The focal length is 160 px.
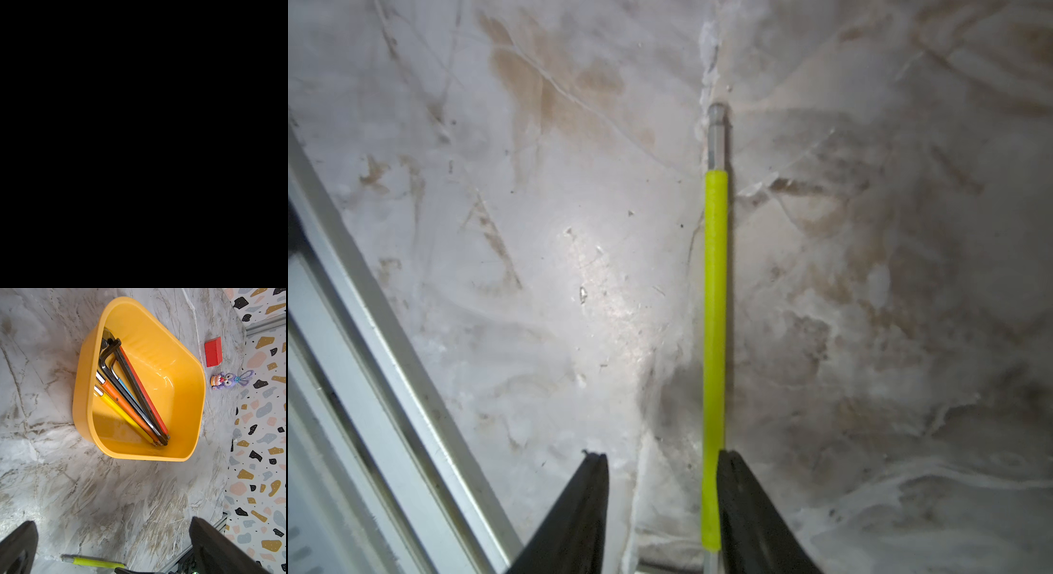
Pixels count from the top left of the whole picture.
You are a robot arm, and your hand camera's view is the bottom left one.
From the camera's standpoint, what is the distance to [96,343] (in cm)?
14.6

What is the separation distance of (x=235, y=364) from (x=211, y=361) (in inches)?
9.38

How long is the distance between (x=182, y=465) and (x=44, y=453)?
342 millimetres

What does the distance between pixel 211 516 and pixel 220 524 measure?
0.488 feet

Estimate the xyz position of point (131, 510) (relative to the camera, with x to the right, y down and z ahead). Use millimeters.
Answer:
(-24, 141, 298)

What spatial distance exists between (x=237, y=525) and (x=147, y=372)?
2.566 ft

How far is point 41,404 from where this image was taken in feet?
0.548

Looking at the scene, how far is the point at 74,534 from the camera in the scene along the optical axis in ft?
0.693

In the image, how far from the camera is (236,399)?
70.4 cm

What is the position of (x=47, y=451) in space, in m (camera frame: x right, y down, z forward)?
(-0.116, 0.024, 0.176)

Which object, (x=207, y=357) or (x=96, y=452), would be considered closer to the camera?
(x=96, y=452)

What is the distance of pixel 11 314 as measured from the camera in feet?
0.465

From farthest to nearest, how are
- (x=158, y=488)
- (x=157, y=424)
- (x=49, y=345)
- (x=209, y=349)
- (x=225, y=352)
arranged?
1. (x=225, y=352)
2. (x=209, y=349)
3. (x=158, y=488)
4. (x=157, y=424)
5. (x=49, y=345)

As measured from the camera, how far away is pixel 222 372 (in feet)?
1.643

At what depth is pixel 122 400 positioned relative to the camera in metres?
0.241

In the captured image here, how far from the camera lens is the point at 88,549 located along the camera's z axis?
23.1cm

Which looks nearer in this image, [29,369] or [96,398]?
[29,369]
